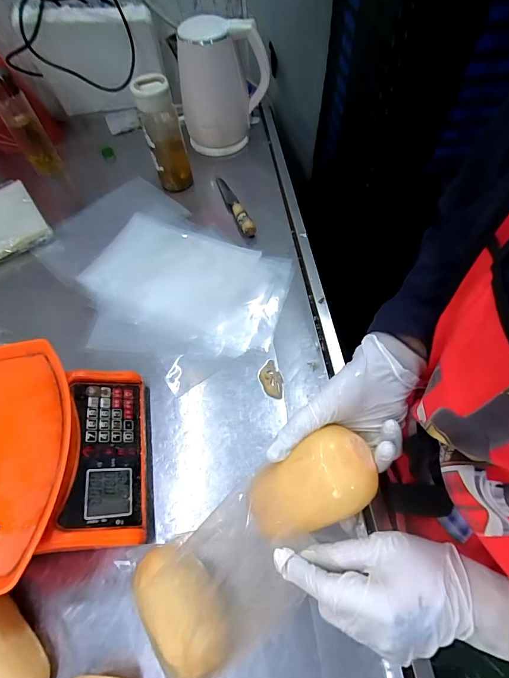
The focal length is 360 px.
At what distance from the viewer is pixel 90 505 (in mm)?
427

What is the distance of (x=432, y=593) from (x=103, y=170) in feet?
3.337

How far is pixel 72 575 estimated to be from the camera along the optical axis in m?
0.443

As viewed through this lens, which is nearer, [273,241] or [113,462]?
[113,462]

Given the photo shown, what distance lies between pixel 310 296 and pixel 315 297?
2.3cm

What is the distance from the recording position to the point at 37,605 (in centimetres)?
42.9

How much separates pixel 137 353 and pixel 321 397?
38.5 cm

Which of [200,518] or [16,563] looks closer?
[16,563]

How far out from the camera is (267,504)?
30.7cm

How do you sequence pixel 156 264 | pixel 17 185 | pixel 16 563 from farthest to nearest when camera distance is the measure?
1. pixel 17 185
2. pixel 156 264
3. pixel 16 563

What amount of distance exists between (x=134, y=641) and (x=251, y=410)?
12.24 inches

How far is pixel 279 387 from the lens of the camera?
0.556 metres

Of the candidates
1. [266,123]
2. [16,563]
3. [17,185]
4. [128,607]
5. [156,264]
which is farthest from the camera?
[266,123]

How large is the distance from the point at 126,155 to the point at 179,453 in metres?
0.757

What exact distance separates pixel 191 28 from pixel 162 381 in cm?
65.6

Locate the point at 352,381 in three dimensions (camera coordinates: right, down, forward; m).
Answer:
(0.086, 0.038, 0.308)

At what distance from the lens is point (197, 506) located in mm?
472

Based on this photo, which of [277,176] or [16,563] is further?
[277,176]

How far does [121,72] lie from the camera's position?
84.3cm

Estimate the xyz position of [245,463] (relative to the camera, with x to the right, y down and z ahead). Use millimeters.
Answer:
(-12, 178, 499)

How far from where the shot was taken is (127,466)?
0.470 m

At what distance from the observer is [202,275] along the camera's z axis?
2.208 ft

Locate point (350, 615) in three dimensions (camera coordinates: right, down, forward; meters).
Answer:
(0.069, 0.198, 0.245)
